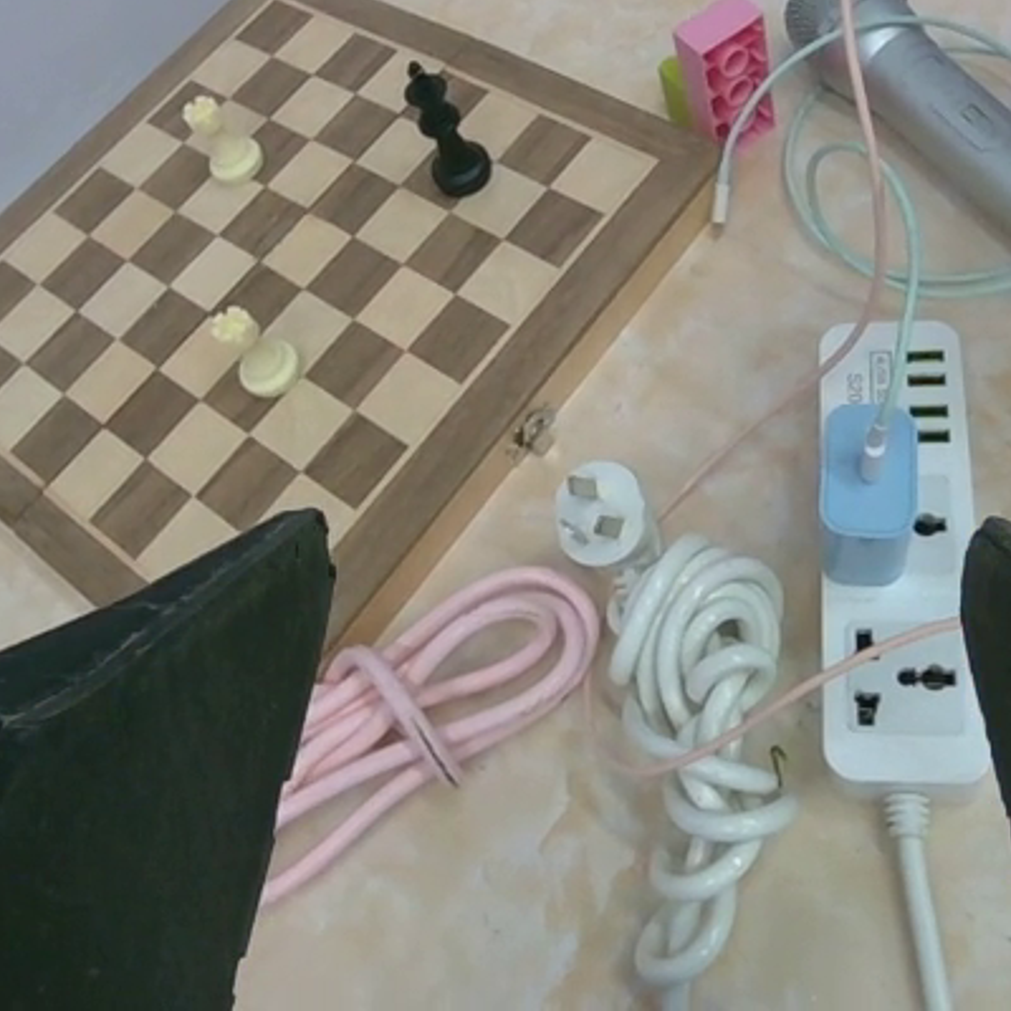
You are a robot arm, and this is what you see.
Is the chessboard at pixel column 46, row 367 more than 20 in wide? No
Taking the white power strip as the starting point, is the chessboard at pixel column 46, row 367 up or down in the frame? Up
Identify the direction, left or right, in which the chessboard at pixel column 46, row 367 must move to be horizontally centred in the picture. Right
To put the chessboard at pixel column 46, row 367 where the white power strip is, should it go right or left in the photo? Right
